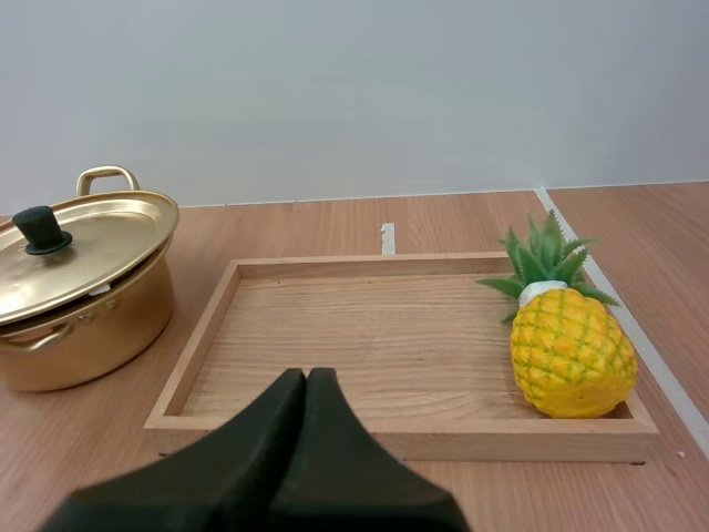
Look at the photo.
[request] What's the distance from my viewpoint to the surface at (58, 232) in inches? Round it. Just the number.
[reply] 11
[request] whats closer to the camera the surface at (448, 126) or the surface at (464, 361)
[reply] surface at (464, 361)
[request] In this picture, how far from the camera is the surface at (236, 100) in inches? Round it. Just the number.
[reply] 17
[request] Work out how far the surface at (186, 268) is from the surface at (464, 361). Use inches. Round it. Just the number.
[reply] 10
